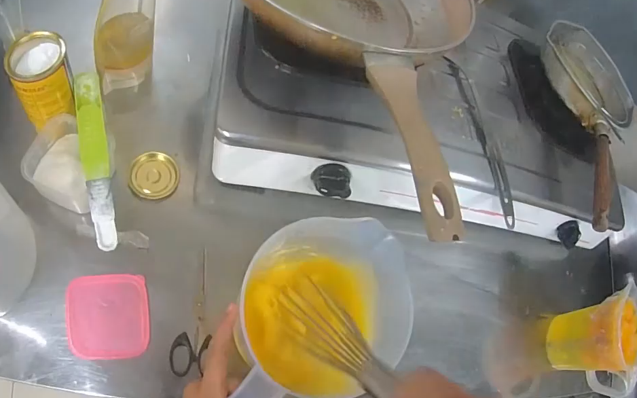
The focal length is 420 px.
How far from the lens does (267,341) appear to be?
386 millimetres

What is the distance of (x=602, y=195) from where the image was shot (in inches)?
19.20

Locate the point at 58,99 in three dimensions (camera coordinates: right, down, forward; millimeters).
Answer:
(-297, -129, 416)

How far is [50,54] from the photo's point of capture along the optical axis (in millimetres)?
388

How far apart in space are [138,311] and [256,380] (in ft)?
0.663

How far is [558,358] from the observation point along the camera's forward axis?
0.595 meters

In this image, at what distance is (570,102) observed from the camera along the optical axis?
1.774 ft

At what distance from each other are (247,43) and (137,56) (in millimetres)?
144

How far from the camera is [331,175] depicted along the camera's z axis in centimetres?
48.4

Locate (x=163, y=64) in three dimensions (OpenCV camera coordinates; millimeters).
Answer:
(-219, -207, 569)

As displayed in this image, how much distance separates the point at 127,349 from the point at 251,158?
0.261 meters

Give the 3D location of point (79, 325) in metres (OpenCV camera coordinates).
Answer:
(-0.266, 0.140, 0.398)

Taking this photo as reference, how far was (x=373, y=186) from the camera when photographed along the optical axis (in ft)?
1.658

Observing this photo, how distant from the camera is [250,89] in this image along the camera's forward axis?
0.461 meters

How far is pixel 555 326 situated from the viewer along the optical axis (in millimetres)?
577
